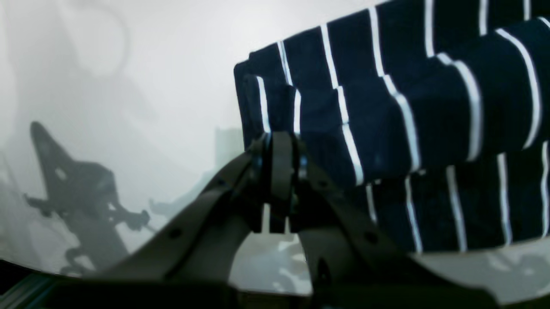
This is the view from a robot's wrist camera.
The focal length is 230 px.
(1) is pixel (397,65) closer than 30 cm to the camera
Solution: Yes
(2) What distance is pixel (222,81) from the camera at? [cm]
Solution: It's about 17.7 cm away.
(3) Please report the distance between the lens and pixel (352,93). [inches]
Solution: Pixel (352,93) sits about 6.7 in away.
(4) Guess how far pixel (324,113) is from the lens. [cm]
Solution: I'd estimate 17.3 cm.
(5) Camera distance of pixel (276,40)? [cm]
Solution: Looks like 17.0 cm.
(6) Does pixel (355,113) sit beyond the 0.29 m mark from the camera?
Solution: No
